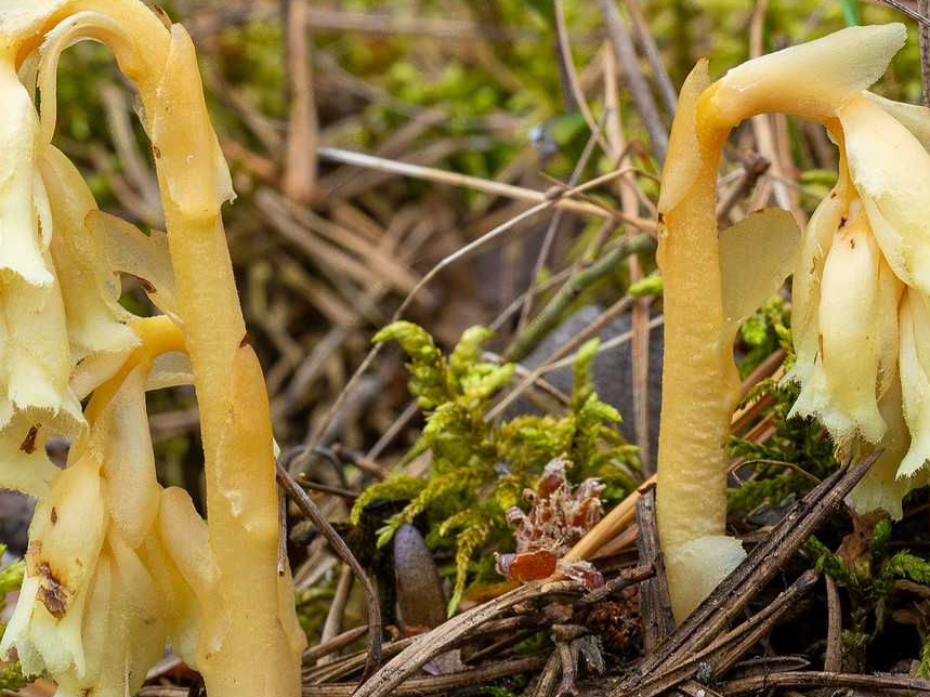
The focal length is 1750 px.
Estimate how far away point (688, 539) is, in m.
0.185
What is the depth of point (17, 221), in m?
0.156
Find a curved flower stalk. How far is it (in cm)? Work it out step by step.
Position in the image: (839, 304)
Opposite edges: (683, 616), (870, 29)
Apparent span = √((870 − 683)² + (616 − 29)²) = 616 px
True span ≈ 5.9 cm
Depth = focal length × true span ÷ apparent span = 1750 × 5.9 ÷ 616 = 16.8 cm
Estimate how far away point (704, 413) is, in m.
0.182
